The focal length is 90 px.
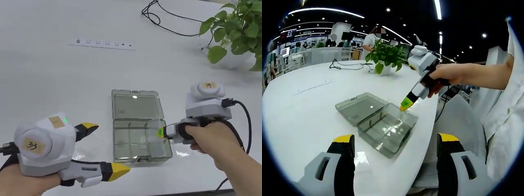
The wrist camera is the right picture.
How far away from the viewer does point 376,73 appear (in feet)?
2.189

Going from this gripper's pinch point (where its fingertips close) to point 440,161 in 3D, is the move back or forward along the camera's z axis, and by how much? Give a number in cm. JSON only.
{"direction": "back", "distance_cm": 5.2}

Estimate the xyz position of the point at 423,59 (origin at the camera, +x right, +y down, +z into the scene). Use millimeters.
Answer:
(75, -103, 205)

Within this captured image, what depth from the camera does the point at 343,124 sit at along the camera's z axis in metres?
0.217

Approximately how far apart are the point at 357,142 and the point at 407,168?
0.469ft

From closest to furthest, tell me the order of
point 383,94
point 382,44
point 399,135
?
point 399,135 → point 383,94 → point 382,44

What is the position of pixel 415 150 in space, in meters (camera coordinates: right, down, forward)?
(0.060, 0.154, 0.212)

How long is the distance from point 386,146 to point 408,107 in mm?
123

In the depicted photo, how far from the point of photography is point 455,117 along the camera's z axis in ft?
0.932

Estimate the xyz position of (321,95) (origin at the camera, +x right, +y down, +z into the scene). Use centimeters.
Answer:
(-32.9, -1.0, 28.2)

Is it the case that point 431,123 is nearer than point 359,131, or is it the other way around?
point 359,131

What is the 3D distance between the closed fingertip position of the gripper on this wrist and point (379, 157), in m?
0.112

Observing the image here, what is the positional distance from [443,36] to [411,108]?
15.014 ft

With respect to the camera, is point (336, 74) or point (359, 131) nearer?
point (359, 131)

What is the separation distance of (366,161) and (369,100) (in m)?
0.223

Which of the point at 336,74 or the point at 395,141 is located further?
the point at 336,74

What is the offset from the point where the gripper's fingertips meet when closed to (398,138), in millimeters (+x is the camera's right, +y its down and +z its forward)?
(6, 64, 123)

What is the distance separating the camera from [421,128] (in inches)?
11.85

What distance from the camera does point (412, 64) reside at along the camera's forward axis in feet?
0.756

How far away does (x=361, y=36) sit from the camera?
4.083 meters

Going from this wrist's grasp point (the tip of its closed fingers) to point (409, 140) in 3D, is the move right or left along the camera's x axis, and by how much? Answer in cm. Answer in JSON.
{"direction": "right", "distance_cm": 4.3}

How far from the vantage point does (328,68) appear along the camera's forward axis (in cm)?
58.1

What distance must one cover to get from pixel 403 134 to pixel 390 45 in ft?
2.232

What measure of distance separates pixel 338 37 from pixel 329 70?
4882mm

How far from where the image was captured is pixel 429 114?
1.301 feet

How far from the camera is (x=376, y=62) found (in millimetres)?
638

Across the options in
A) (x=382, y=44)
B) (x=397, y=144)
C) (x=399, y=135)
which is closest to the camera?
(x=397, y=144)
